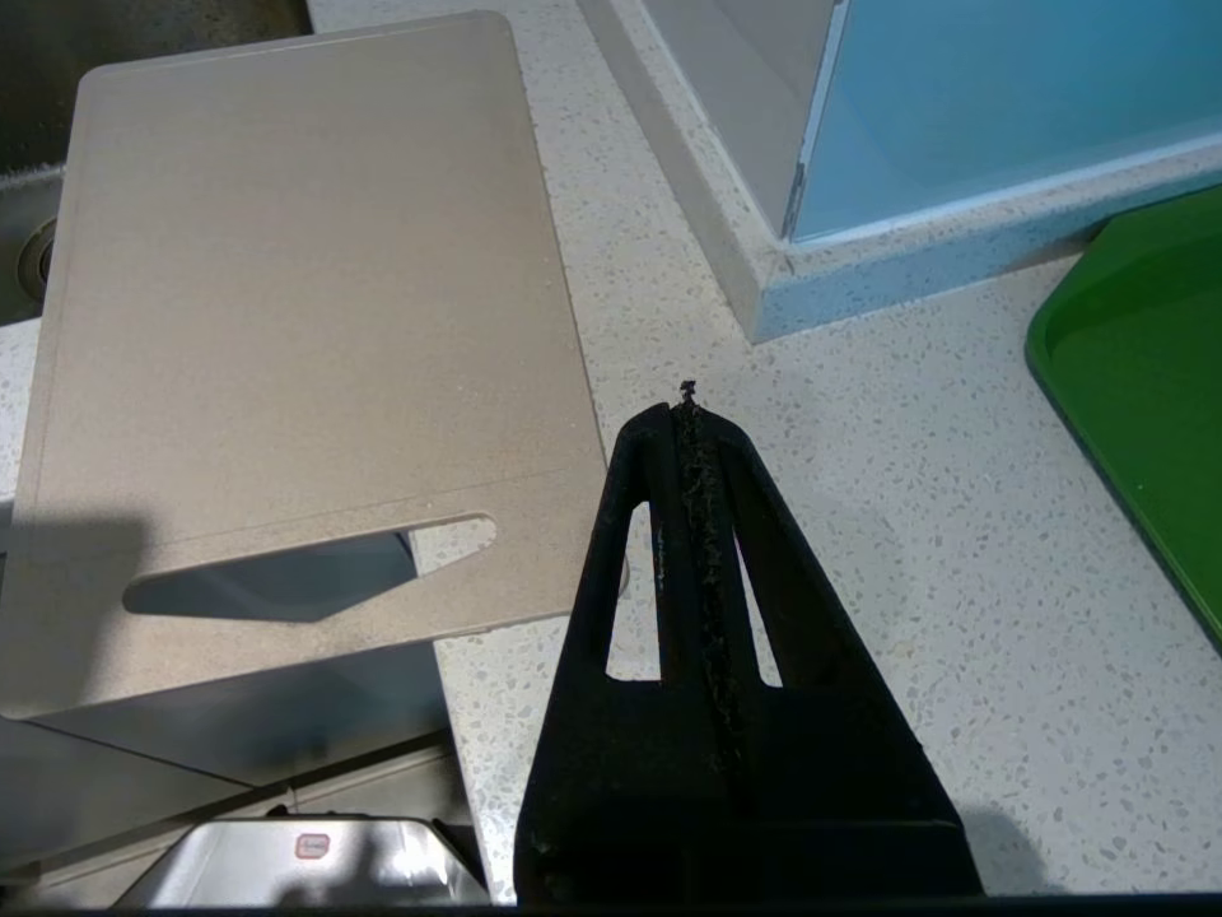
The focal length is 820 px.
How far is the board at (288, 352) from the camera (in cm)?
38.3
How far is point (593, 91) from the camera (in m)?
0.46
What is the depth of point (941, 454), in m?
0.35
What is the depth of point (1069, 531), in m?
0.34
